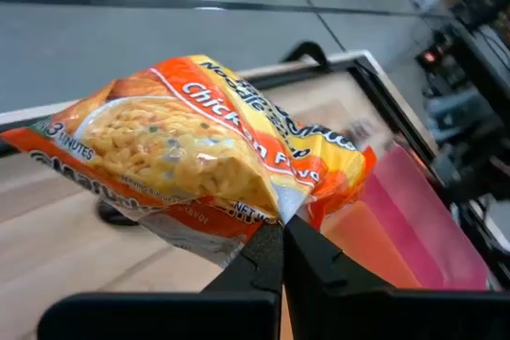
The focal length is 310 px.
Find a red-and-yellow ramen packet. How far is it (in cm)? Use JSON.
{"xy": [177, 143], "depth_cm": 10.3}
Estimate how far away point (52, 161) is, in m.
0.104
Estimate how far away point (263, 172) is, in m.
0.102
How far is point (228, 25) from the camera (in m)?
2.117
